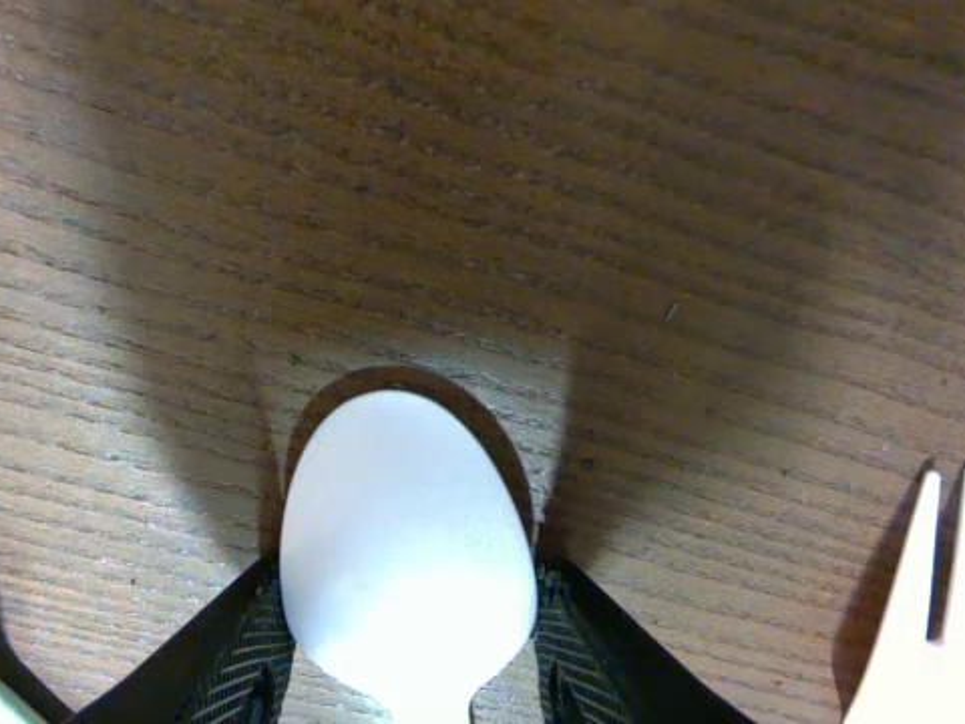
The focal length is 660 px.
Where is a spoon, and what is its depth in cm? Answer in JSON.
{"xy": [407, 570], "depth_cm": 8.3}
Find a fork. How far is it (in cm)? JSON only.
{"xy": [951, 680], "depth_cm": 9.3}
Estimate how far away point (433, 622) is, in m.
0.09
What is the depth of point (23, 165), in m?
0.07
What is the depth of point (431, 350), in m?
0.08
